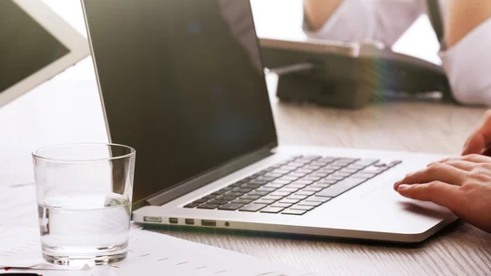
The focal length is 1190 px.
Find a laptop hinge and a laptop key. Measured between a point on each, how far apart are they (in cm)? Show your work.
Laptop hinge: pixel (207, 178), depth ≈ 105.7 cm
Laptop key: pixel (342, 187), depth ≈ 103.7 cm
Offset across the image ≈ 11.8 cm
Depth offset = 105.7 − 103.7 = 2.0 cm
Total distance = √(offset across the image² + depth offset²) = √(11.8² + 2.0²) = 12.0 cm
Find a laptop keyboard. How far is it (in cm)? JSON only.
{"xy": [293, 185], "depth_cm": 103.7}
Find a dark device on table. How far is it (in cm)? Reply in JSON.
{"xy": [349, 73], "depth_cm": 148.8}
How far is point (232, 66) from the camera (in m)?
1.157
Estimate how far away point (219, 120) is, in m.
1.116
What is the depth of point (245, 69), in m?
1.179
